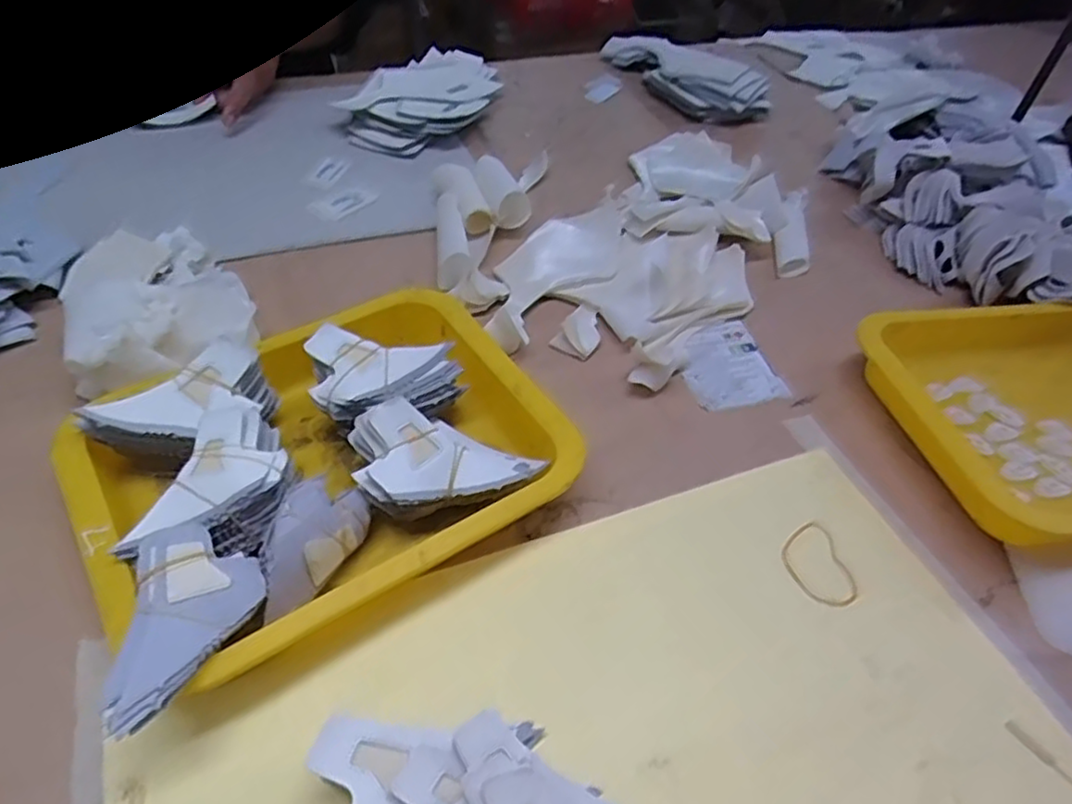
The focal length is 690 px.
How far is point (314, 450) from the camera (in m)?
0.372
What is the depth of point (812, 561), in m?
0.411
